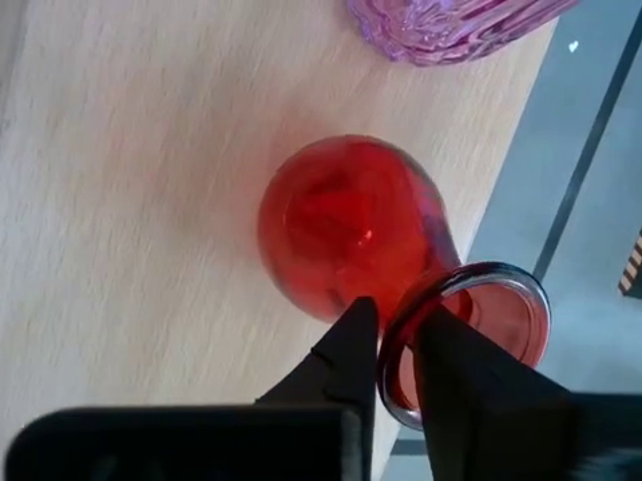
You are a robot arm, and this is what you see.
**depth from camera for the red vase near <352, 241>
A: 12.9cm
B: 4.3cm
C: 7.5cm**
A

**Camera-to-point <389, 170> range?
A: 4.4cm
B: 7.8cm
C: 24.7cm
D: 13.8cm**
D

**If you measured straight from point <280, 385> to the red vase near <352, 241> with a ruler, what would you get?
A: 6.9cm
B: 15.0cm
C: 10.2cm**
A

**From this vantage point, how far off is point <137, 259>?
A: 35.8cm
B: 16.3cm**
B

